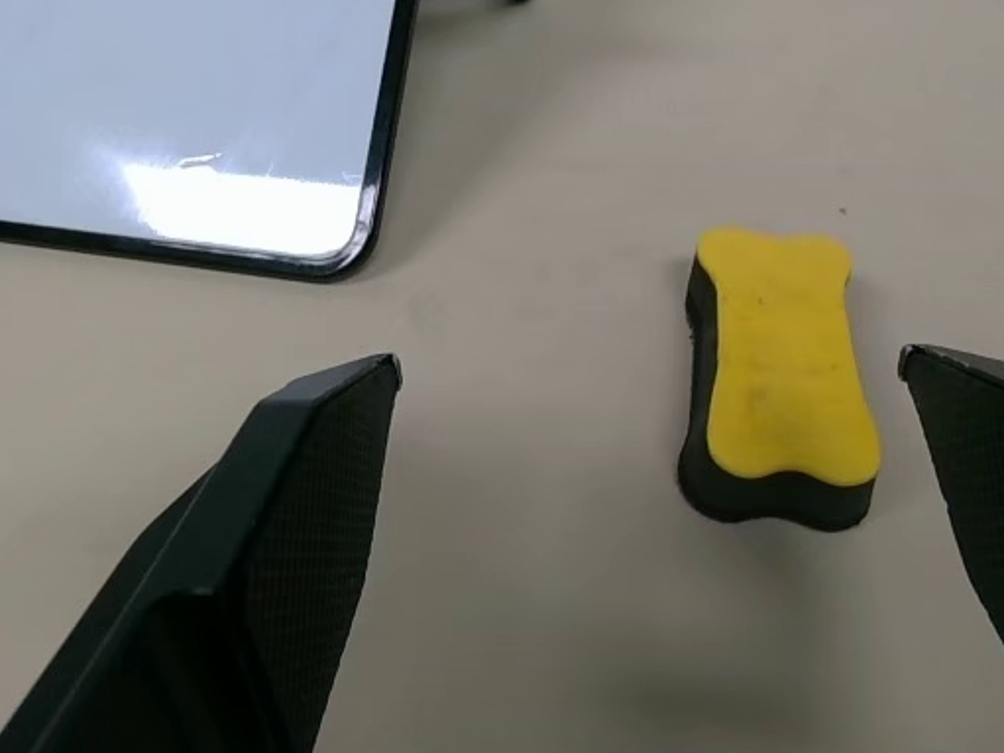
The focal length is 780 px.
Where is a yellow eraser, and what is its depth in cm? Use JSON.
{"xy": [780, 439], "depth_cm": 14.7}
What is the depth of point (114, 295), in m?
0.190
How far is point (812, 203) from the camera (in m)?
0.215
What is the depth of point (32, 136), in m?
0.193
